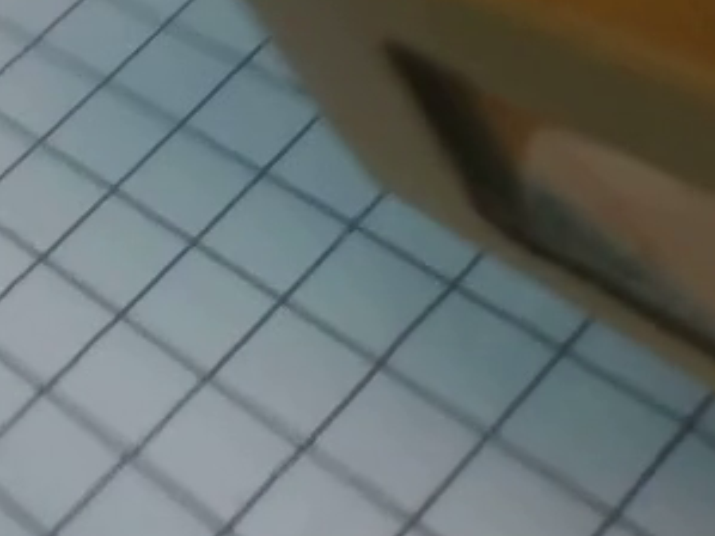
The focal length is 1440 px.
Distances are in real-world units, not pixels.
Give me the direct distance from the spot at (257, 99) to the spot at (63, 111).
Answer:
Best guess: 3.4 inches.
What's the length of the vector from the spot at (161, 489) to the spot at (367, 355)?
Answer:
3.3 inches
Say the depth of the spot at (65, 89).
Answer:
It's about 24.0 inches away.
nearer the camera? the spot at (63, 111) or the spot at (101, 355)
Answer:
The closer one is the spot at (101, 355).
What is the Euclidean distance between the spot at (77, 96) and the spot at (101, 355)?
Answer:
About 5.4 inches.
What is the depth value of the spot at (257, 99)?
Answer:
About 22.9 inches from the camera.
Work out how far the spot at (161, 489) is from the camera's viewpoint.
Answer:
It's about 19.1 inches away.
